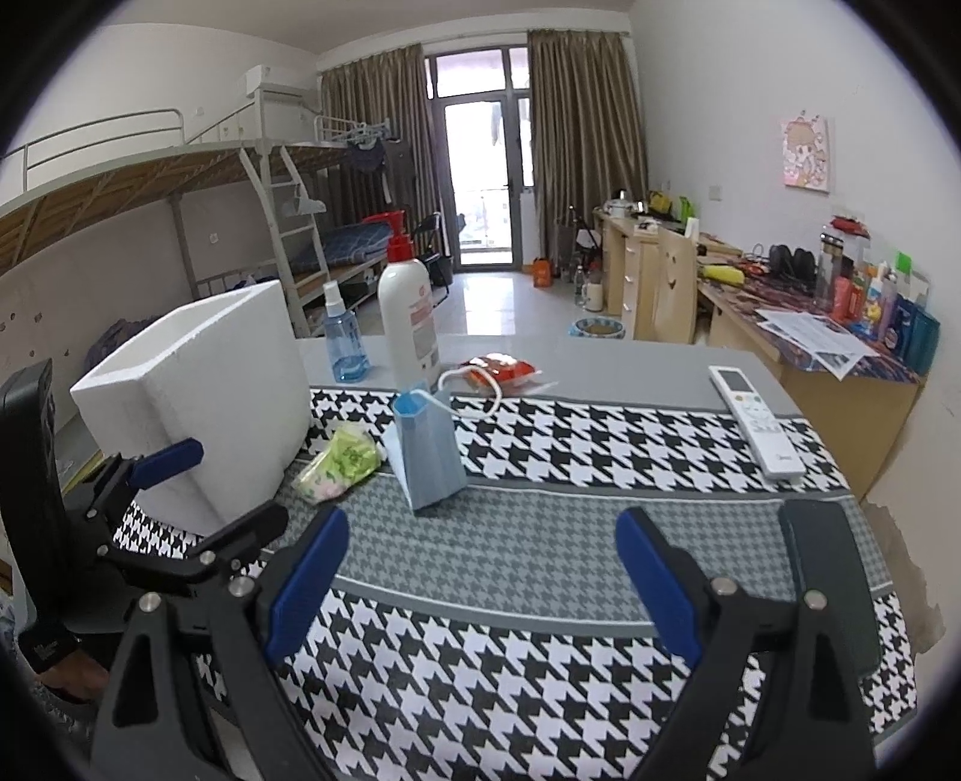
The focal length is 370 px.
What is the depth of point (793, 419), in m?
0.316
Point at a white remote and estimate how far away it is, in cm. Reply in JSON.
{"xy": [755, 421], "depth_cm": 29.2}
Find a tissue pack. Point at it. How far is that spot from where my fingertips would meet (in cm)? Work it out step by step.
Where the fingertips would meet: pixel (484, 511), depth ≈ 12.9 cm
Tissue pack: pixel (340, 460), depth ≈ 29.0 cm
Forward = object depth - fingertip depth = 29.0 - 12.9 = 16.1 cm
Right of the fingertips ≈ -11.9 cm
Down from the fingertips ≈ 0.6 cm
Straight-line distance = √(forward² + right² + down²) = √(16.1² + (-11.9)² + 0.6²) = 20.0 cm
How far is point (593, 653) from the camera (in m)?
0.169
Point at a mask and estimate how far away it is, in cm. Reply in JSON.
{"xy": [428, 451], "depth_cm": 24.2}
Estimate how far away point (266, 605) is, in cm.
6.4
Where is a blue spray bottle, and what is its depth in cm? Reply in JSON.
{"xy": [344, 343], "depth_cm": 42.8}
